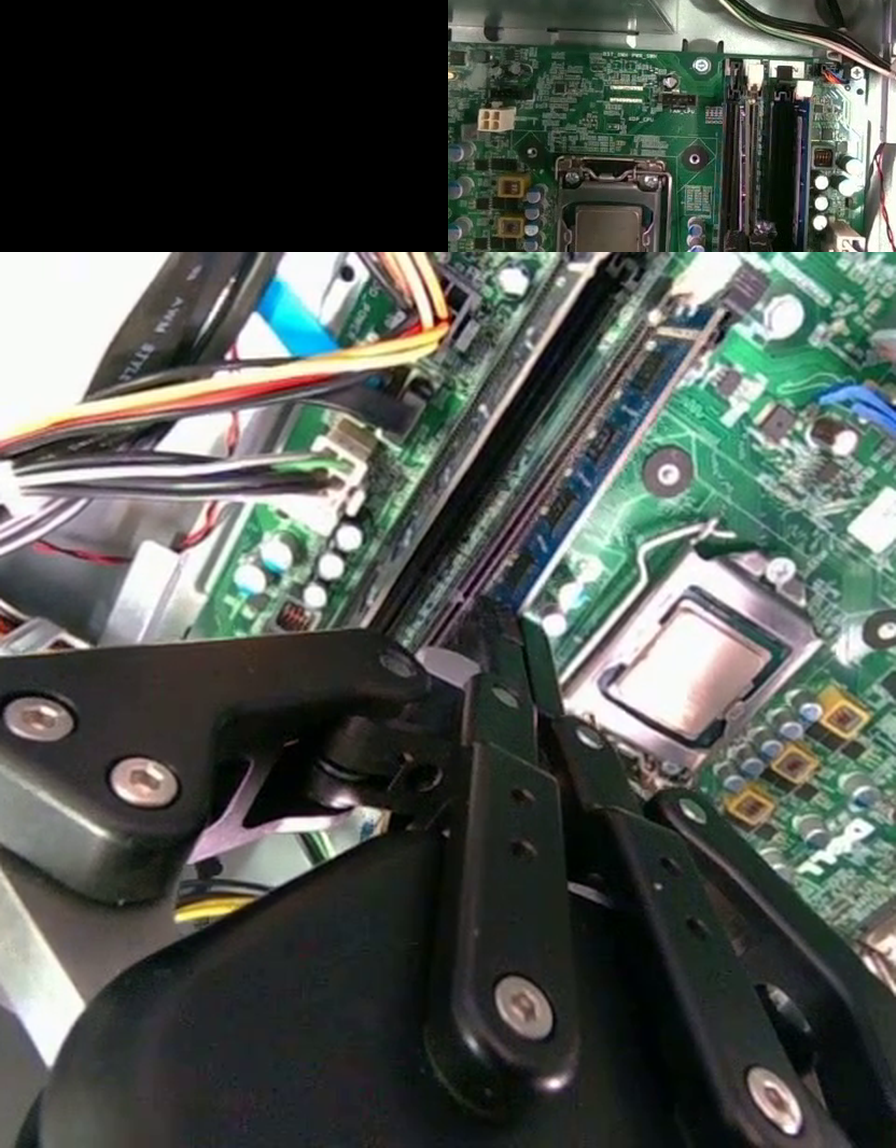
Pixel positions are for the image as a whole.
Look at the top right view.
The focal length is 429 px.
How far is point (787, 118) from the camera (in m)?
0.186
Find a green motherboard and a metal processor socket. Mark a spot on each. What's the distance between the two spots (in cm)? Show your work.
Green motherboard: at (627, 99), depth ≈ 19.8 cm
Metal processor socket: at (609, 235), depth ≈ 19.2 cm
Gap in the image plane ≈ 6.1 cm
Depth gap = 19.8 - 19.2 = 0.6 cm
Total distance = sqrt(gap in the image plane^2 + depth gap^2) = sqrt(6.1^2 + 0.6^2) = 6.1 cm
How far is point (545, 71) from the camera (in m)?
0.197
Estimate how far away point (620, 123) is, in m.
0.198
